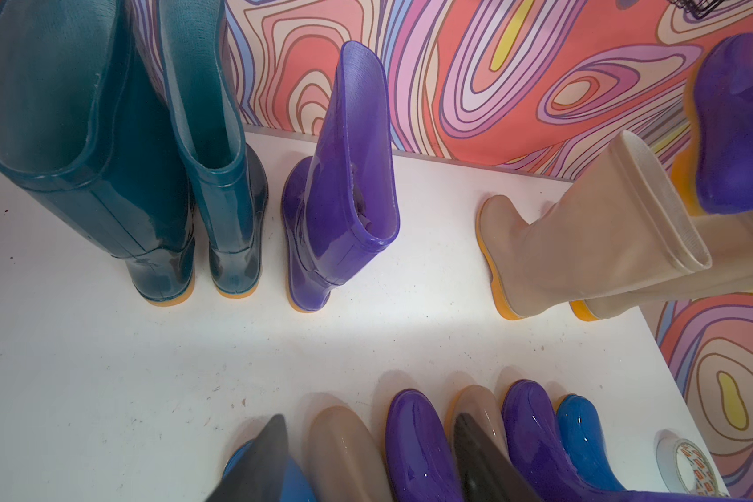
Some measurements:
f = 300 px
The purple boot at (536, 453) lies roughly 40.4 cm from the fingertips.
Right now, the beige boot at (616, 240) is 38.8 cm from the gripper tips.
